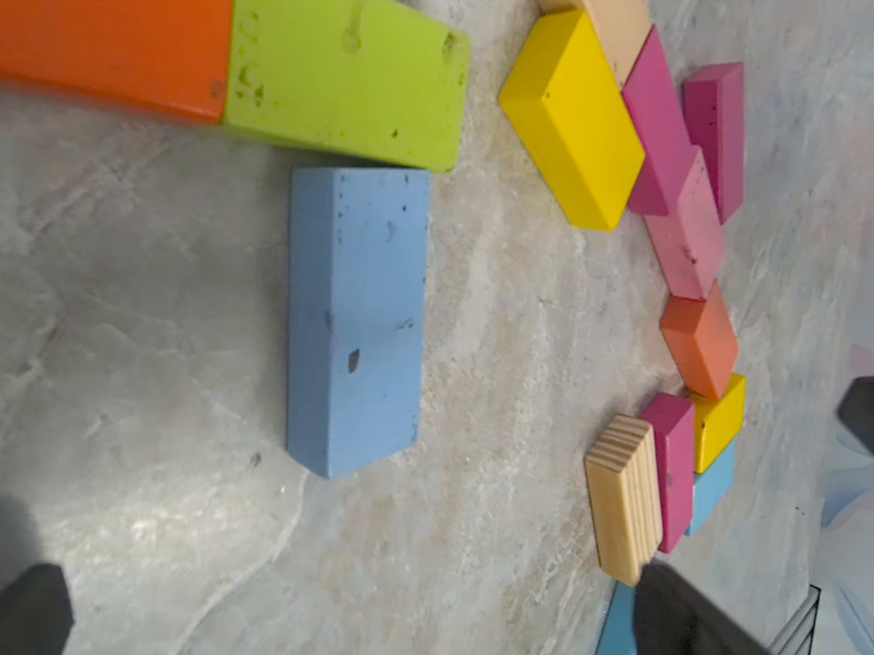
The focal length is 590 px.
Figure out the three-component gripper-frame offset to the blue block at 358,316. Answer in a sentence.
Move the gripper 1 mm to the right, 23 mm up and 38 mm forward.
